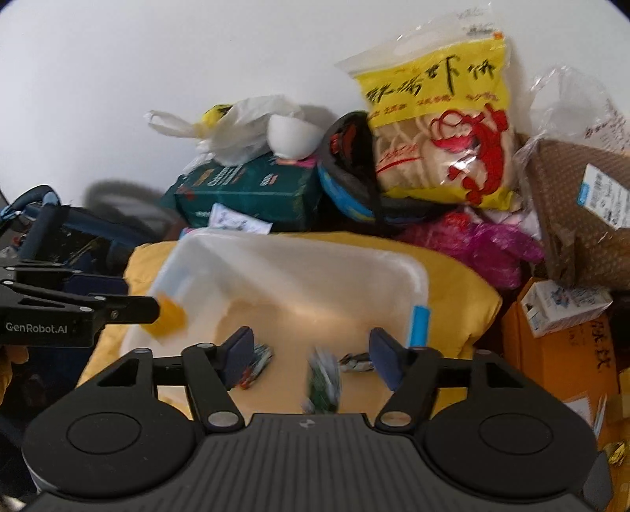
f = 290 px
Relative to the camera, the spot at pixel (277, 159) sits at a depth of 51 centimeters.
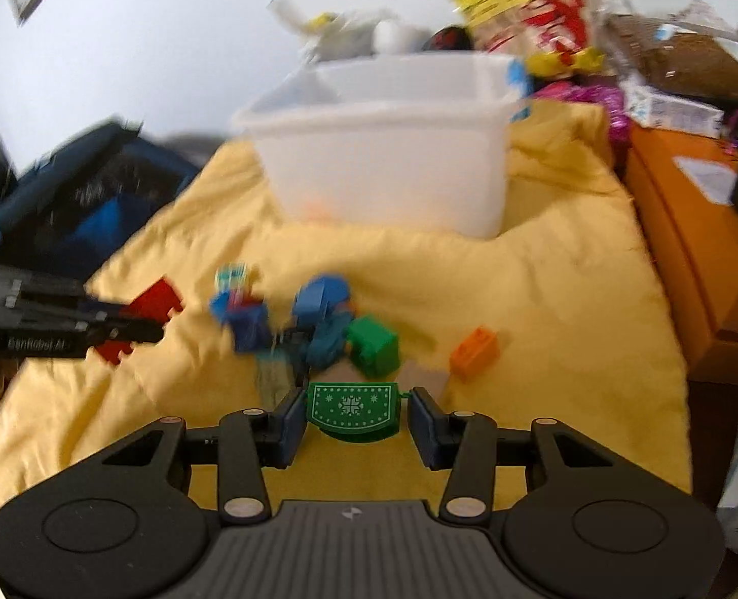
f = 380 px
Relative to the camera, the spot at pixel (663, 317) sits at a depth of 22 centimeters.
